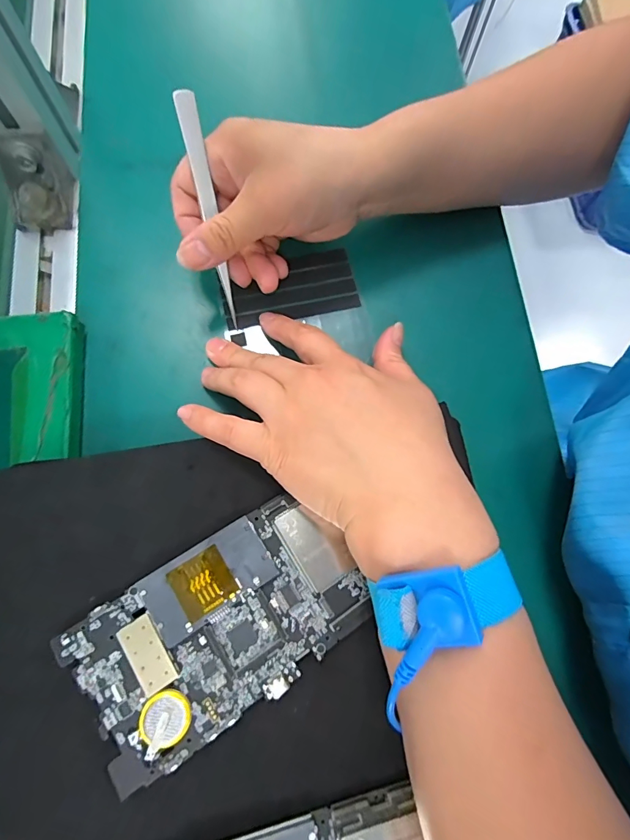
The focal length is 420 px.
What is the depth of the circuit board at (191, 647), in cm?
18.8
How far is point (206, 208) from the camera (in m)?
0.239
